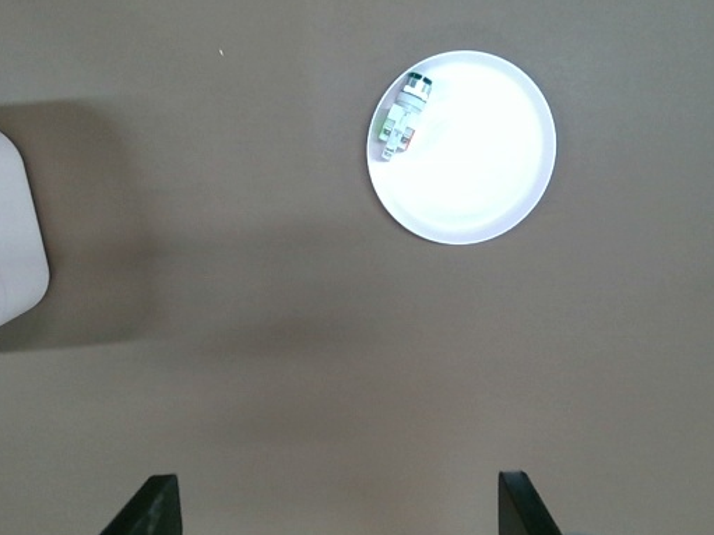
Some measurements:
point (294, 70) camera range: 539 millimetres
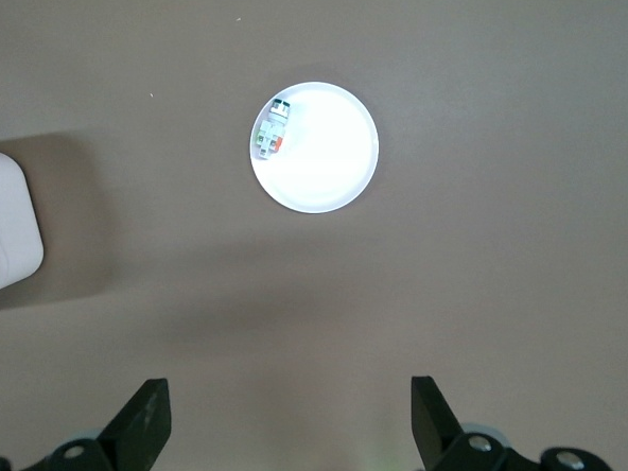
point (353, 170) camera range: 603 millimetres
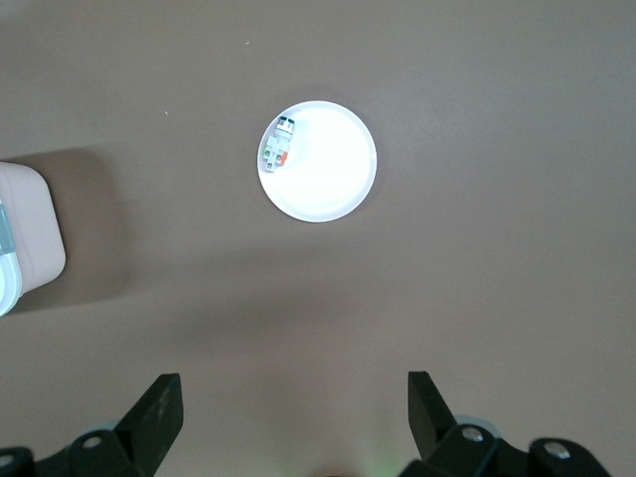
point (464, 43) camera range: 576 millimetres
